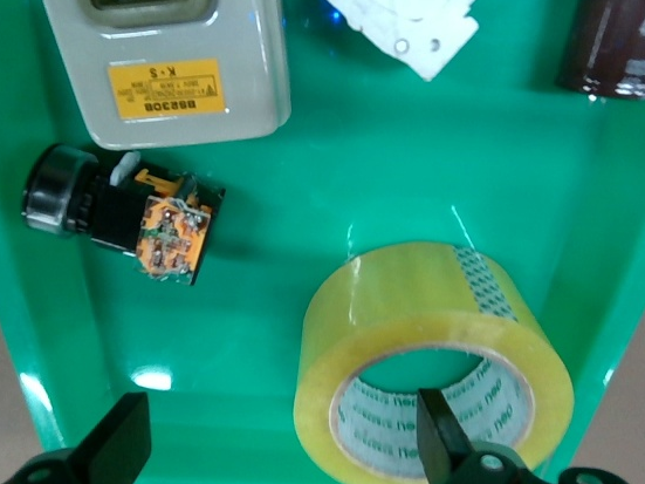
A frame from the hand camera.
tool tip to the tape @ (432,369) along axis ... 6.8 cm
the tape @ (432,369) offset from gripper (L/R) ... right: 7.1 cm
